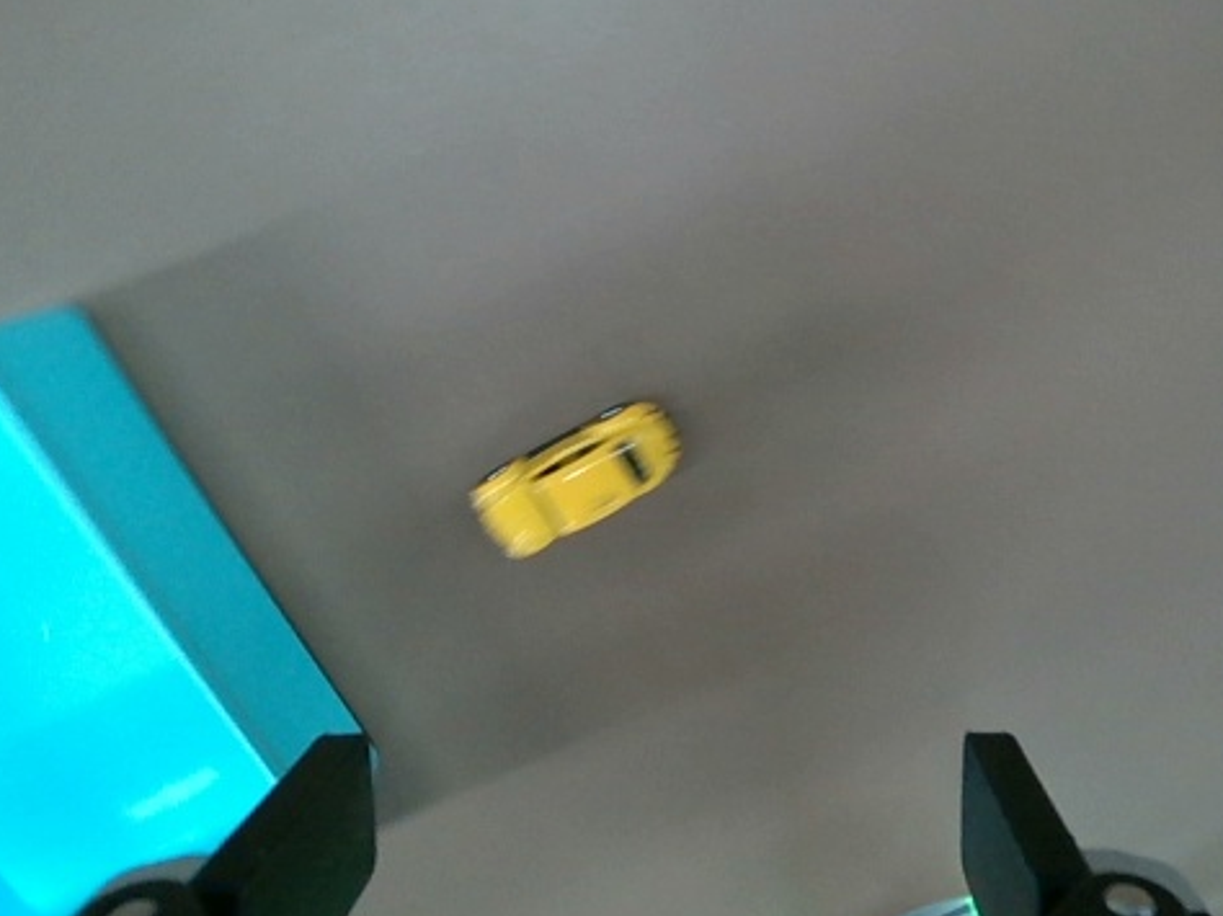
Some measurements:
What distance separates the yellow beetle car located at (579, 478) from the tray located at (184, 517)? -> 198 mm
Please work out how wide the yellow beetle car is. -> 47 mm
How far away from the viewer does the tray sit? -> 495 mm
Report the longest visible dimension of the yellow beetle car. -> 113 mm
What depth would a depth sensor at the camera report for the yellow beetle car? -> 499 mm
